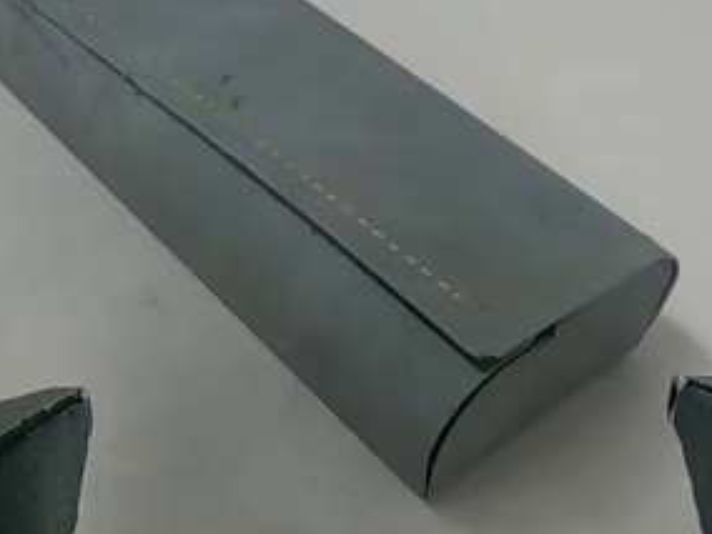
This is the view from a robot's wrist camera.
1. What's the distance between the spot at x=8, y=417 and the spot at x=254, y=21 in centimetres? Just the number.
11.0
2. Measure how far the spot at x=605, y=362 and the spot at x=575, y=347 are from each other. Measure in centimetres. Just the number.
1.9
3. Estimate the distance between the camera and the spot at x=605, y=362. Measure in centimetres. Just the number.
16.0
